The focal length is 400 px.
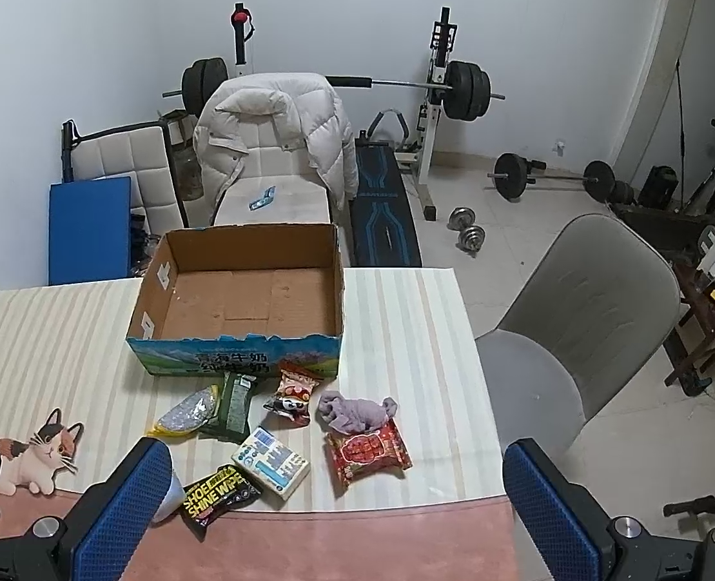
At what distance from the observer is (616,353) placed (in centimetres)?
82.0

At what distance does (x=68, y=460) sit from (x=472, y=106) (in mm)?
1943

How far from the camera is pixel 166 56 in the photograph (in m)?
1.699

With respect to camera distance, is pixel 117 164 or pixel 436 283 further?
pixel 117 164

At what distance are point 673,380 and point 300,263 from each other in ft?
5.977

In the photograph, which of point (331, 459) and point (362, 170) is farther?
point (362, 170)

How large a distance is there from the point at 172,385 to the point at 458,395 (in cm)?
46.6

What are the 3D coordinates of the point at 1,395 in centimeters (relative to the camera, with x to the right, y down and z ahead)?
(-69.7, 18.8, 52.6)

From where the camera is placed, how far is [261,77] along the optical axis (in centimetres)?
127.9

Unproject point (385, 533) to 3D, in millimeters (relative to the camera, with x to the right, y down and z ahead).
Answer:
(42, 324, 464)

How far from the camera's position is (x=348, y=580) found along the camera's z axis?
1.367 feet

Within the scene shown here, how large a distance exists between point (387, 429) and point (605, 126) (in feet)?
8.818

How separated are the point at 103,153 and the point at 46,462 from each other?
0.981 metres

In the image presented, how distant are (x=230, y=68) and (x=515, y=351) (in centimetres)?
184.4

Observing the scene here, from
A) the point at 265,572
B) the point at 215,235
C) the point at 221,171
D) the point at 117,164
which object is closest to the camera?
the point at 265,572

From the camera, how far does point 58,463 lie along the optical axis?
46.6 centimetres

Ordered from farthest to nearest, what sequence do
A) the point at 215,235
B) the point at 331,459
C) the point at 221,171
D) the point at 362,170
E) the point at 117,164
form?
the point at 362,170, the point at 221,171, the point at 117,164, the point at 215,235, the point at 331,459

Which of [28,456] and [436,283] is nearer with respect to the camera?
[28,456]

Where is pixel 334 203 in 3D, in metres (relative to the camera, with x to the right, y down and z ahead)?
(-0.086, -0.342, 1.540)

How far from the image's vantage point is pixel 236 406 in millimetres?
537

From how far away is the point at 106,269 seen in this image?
1026 millimetres

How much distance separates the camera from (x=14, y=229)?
0.796 metres

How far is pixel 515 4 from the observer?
1624 mm
